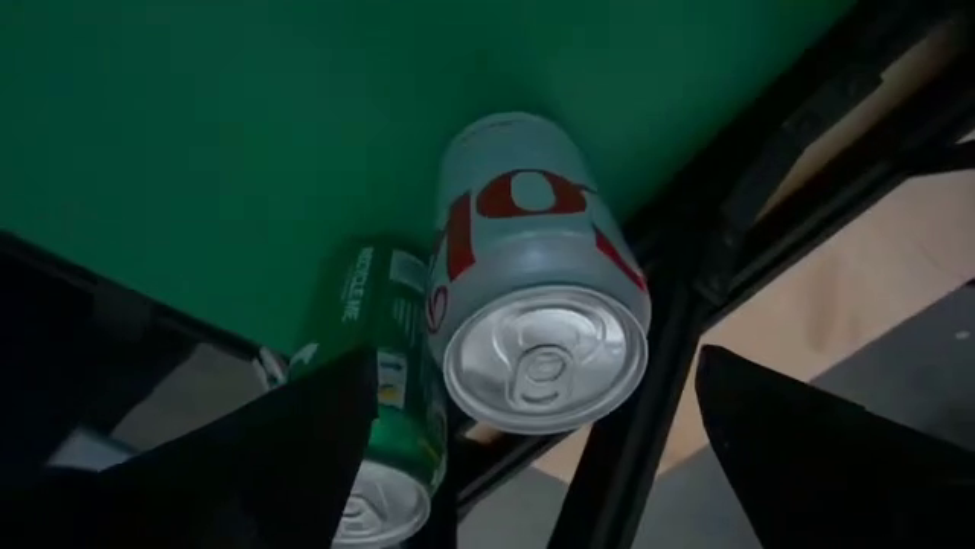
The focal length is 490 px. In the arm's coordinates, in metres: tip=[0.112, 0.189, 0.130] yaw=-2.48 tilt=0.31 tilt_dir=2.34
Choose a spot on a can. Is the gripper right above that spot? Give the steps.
Can: at (537, 290)
Going straight down, the gripper lands at: (529, 296)
Offset right in the picture ~ 0.002 m
Offset up in the picture ~ 0.001 m
Picture right, in the arm's axes = (cos(yaw), sin(yaw)) = (cos(-2.48), sin(-2.48)) = (-0.789, -0.614)
Picture up, in the arm's axes = (-sin(yaw), cos(yaw)) = (0.614, -0.789)
Move = offset right * picture right + offset up * picture up = 0.002 * (-0.789, -0.614) + 0.001 * (0.614, -0.789) = (-0.001, -0.002) m
Goal = tip + move = (0.112, 0.189) + (-0.001, -0.002) = (0.111, 0.187) m
Length of the move = sqrt((-0.001)**2 + (-0.002)**2) = 0.002 m
Lined up (within 0.02 m)? 0.002 < 0.02, so yes
